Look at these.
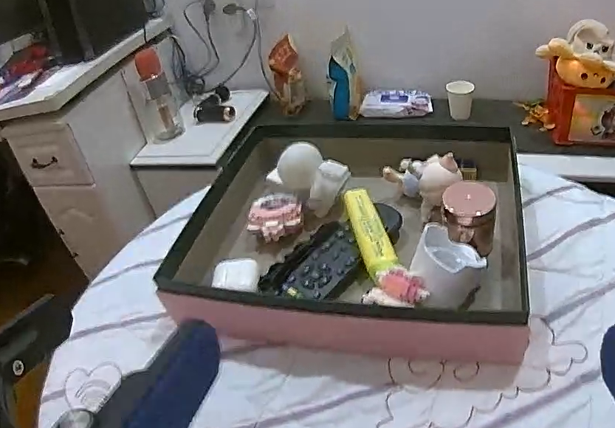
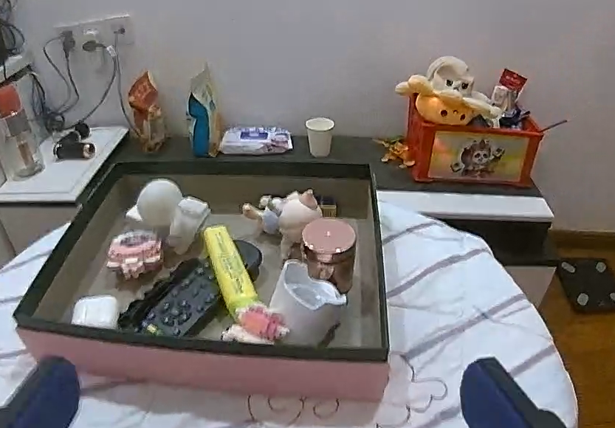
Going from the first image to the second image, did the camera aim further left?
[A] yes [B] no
B
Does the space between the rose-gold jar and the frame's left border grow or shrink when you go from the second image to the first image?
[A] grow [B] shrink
A
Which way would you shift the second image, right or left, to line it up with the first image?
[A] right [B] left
A
